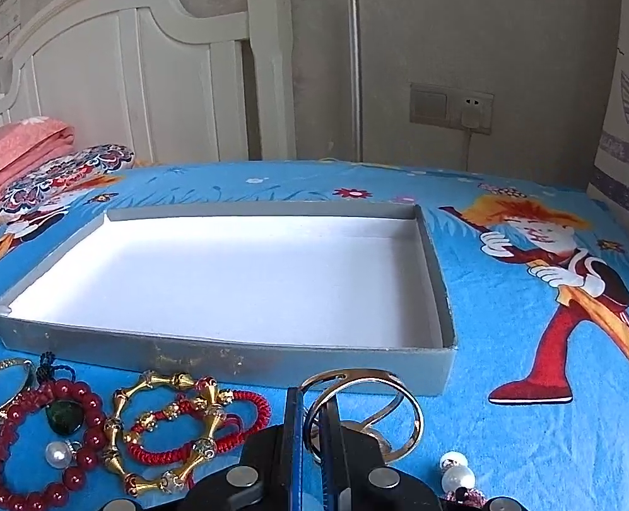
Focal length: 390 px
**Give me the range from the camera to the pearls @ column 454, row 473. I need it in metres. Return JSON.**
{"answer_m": 0.131}

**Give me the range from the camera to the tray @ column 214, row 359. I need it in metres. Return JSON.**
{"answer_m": 0.181}

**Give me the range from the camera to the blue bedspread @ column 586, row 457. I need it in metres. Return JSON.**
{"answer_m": 0.134}

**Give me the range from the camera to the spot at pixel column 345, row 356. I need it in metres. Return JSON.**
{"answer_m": 0.169}

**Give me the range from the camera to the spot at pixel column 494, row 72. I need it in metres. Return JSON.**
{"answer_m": 0.681}

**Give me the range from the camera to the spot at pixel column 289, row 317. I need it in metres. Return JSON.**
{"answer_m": 0.237}

